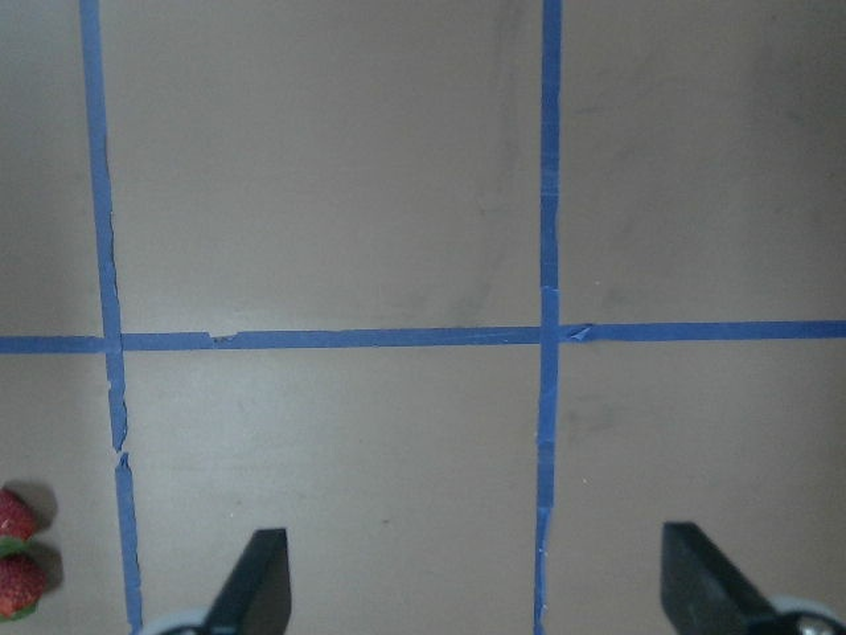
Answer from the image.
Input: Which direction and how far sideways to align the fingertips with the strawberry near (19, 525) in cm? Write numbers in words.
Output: Left by twenty-four centimetres.
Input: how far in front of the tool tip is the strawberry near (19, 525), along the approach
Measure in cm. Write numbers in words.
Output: Seventeen centimetres.
